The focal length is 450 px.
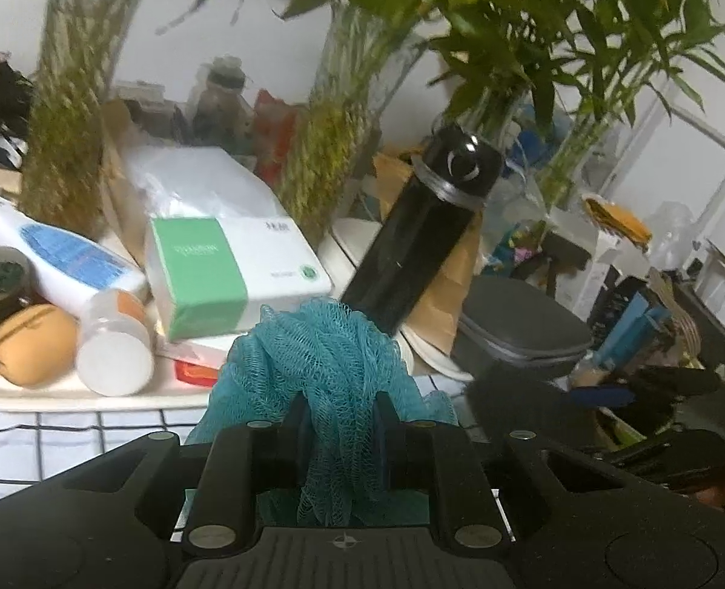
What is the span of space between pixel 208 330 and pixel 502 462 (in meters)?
0.273

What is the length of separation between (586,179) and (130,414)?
1370 millimetres

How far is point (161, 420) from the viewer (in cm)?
29.1

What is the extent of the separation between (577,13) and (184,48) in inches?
27.52

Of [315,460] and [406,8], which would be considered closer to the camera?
[315,460]

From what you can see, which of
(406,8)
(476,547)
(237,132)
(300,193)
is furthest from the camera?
(237,132)

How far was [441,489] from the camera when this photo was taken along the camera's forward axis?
7.3cm

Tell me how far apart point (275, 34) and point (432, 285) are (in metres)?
0.665

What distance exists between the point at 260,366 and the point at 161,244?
21.1 cm

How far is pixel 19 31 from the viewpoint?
545mm

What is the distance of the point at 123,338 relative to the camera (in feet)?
0.842

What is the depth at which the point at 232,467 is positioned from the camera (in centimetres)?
7.9

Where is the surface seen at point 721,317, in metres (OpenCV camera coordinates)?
(0.683, 0.042, 0.648)

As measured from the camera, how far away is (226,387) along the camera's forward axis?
0.140 metres

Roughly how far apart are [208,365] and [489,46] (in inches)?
15.42

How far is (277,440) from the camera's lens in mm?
98

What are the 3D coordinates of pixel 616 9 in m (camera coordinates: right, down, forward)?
(0.404, -0.444, 0.514)

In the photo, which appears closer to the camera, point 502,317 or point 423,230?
point 423,230

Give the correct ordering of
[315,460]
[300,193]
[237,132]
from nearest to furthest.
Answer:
[315,460] < [300,193] < [237,132]

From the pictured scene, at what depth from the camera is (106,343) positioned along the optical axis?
251 mm

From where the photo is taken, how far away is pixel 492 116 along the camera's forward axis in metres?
0.542

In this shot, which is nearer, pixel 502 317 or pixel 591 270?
pixel 502 317

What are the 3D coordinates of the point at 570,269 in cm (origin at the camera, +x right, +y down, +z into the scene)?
(32.9, -3.9, 65.7)
